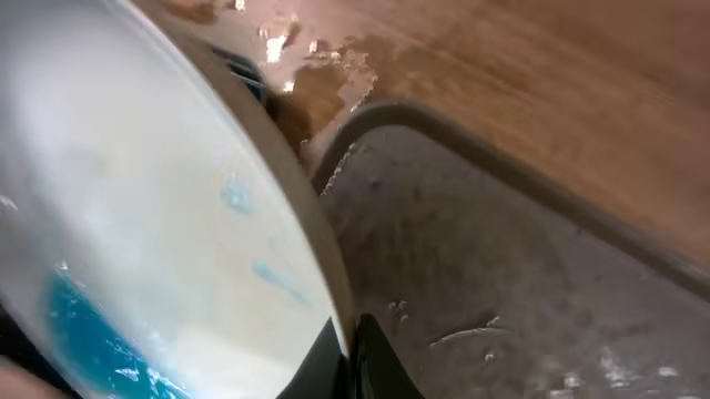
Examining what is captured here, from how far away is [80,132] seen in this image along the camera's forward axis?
0.403 ft

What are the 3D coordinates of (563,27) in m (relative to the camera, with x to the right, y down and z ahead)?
(0.136, -0.110, 0.230)

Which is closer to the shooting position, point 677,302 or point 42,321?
point 42,321

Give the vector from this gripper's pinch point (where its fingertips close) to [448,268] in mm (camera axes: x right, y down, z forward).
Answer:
(66, 13, 147)

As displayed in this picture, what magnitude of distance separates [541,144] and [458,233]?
7.9 cm

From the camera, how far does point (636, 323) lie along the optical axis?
0.22 meters

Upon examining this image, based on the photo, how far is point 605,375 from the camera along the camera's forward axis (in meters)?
0.23

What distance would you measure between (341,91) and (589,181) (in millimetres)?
174

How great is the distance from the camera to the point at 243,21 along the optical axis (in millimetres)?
265

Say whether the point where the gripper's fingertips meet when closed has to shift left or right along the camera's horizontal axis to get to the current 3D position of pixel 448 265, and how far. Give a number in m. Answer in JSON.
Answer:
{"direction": "right", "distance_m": 0.066}

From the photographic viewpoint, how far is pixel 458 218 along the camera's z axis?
24.0 centimetres

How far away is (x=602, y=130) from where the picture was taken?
0.23 metres

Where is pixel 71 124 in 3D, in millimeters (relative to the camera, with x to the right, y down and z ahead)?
(-96, -25, 123)

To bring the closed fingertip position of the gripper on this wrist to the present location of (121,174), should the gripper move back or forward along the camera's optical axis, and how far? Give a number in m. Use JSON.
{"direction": "forward", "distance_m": 0.029}

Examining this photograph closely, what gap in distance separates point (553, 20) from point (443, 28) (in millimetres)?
69

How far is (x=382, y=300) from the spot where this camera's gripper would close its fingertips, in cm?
16.1

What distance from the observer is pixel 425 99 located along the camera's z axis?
0.24 metres

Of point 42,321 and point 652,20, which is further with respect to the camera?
point 652,20

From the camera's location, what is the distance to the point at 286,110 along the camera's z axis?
0.26 meters

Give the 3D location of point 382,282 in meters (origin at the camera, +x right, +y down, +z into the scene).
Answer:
(0.021, 0.058, 0.250)

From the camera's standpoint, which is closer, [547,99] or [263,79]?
[547,99]

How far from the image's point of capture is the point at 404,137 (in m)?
0.24

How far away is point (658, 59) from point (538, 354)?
0.20m

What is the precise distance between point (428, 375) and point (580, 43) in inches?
9.47

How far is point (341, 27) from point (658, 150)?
8.70 inches
